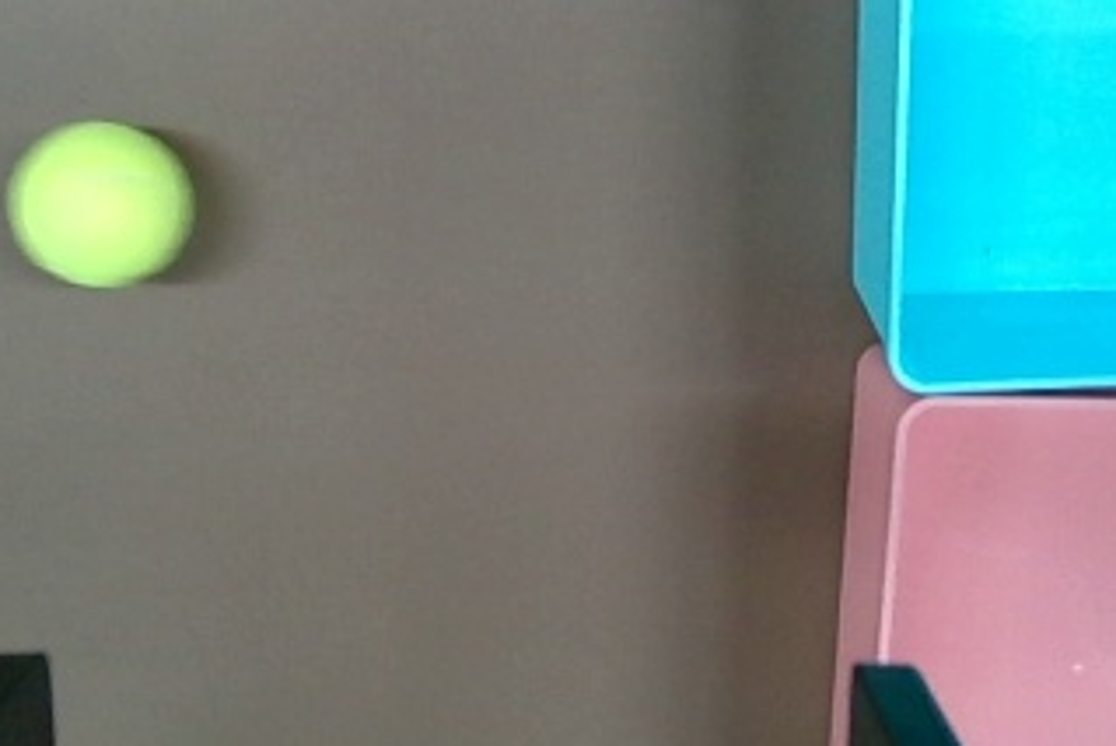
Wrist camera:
the yellow-green tennis ball est. width	73 millimeters
camera depth of the yellow-green tennis ball	529 millimeters
